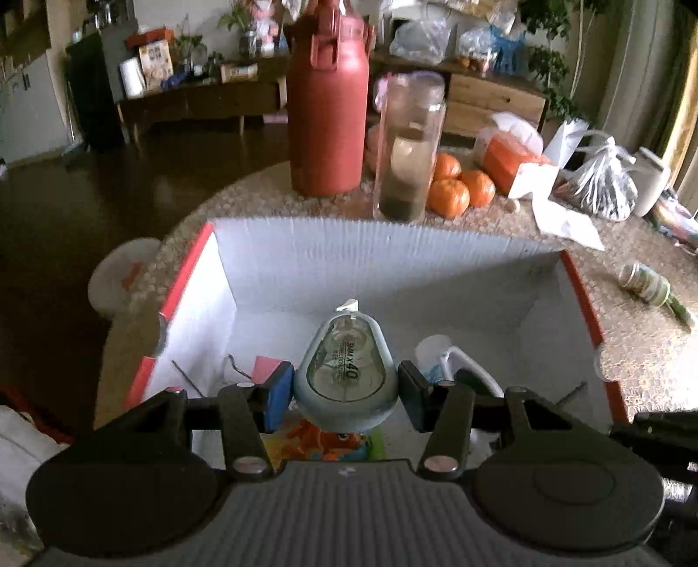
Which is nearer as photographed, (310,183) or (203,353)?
(203,353)

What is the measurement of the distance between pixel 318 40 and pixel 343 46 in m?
0.03

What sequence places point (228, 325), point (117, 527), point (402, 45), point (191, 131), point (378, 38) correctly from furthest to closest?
point (191, 131) > point (378, 38) > point (402, 45) > point (228, 325) > point (117, 527)

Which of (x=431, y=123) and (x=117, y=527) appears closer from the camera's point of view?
(x=117, y=527)

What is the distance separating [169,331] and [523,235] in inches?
16.70

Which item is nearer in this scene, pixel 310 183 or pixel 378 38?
pixel 310 183

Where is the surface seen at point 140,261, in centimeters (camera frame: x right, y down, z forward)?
(-55.3, -8.1, 75.4)

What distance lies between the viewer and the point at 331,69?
0.28m

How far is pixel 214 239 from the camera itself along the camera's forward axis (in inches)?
9.04

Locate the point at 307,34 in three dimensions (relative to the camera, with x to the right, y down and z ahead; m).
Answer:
(-0.040, -0.272, 0.266)

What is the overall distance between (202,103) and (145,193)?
63.1 centimetres

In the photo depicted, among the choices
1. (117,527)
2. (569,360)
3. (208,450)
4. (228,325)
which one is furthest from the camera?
(228,325)

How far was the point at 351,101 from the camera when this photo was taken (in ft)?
1.07

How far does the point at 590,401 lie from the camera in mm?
160

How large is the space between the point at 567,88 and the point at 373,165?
1611mm

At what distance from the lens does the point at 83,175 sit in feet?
5.10

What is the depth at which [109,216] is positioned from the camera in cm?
125.0

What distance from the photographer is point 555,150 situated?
1.29 meters

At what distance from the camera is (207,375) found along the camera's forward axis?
9.12 inches

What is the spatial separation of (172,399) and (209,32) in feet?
7.25

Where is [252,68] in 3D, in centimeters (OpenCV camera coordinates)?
(-49.3, -118.4, 139.2)

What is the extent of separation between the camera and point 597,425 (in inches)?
5.79

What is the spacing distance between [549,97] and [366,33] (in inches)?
58.01
